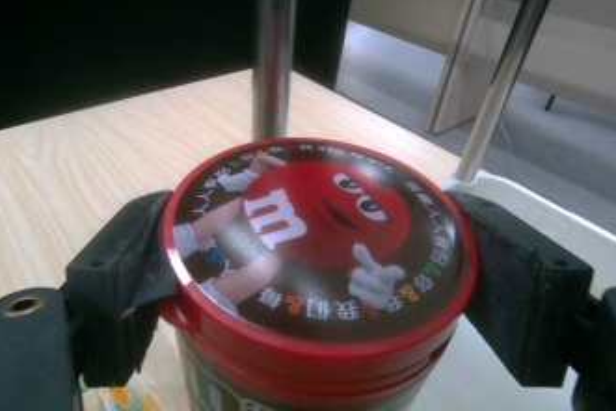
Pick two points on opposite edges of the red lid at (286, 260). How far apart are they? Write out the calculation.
Real span ~ 5.6 cm
Edge pixels: (168, 255), (475, 268)
Apparent span = sqrt((475 - 168)**2 + (268 - 255)**2) = 307 px
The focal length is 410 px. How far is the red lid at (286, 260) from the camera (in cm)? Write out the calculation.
Distance from the camera = focal length * real span / apparent span = 410 * 5.6 / 307 = 7.5 cm
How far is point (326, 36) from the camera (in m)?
1.166
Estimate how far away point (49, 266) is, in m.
0.287
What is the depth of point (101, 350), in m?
0.066
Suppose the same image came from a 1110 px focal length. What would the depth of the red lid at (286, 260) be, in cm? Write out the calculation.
Distance from the camera = focal length * real span / apparent span = 1110 * 5.6 / 307 = 20.2 cm
